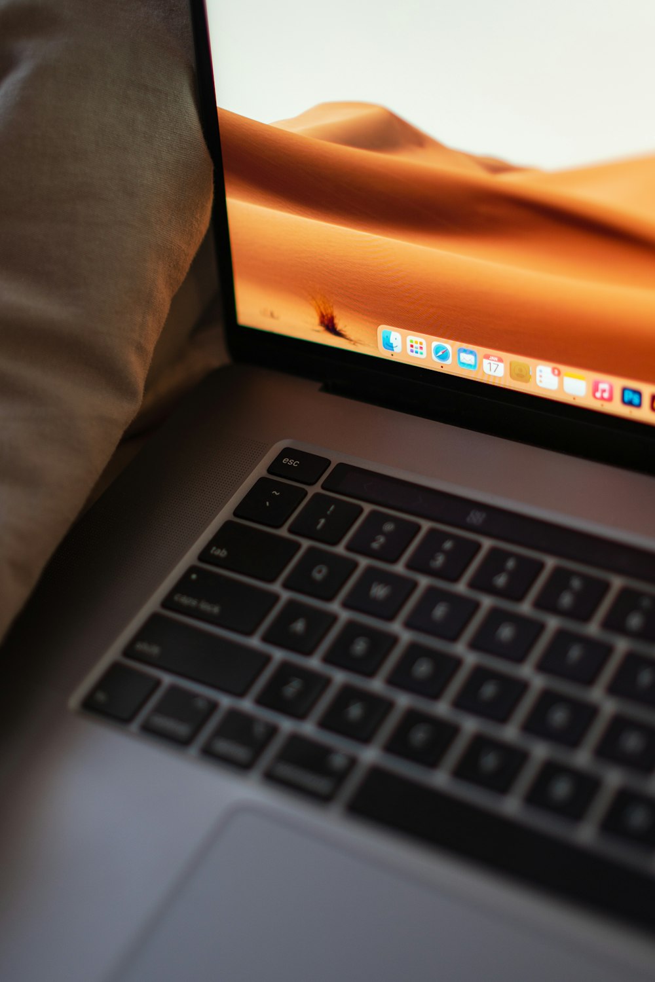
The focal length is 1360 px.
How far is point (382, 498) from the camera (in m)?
0.42
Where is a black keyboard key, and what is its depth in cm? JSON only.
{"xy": [196, 655], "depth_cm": 39.3}
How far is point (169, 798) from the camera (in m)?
0.37
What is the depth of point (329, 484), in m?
0.43
